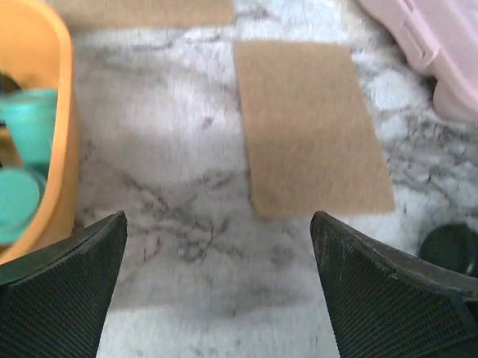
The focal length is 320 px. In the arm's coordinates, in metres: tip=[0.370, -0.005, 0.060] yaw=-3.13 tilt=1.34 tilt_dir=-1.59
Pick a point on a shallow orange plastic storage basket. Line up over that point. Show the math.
Shallow orange plastic storage basket: pixel (11, 34)
Going straight down, the gripper lands at: (204, 250)
Gap right in the picture ≈ -0.119 m
Gap up in the picture ≈ 0.110 m
Picture right, in the arm's axes = (cos(yaw), sin(yaw)) = (cos(-3.13), sin(-3.13)) = (-1.000, -0.012)
Picture up, in the arm's axes = (-sin(yaw), cos(yaw)) = (0.012, -1.000)
Move = gap right × picture right + gap up × picture up = -0.119 × (-1.000, -0.012) + 0.110 × (0.012, -1.000) = (0.120, -0.109) m
New position = tip + move = (0.370, -0.005) + (0.120, -0.109) = (0.490, -0.114) m
Distance to move = √(0.120² + (-0.109)²) = 0.162 m
Lined up to begin with (within 0.02 m)? 0.162 ≥ 0.02, so no
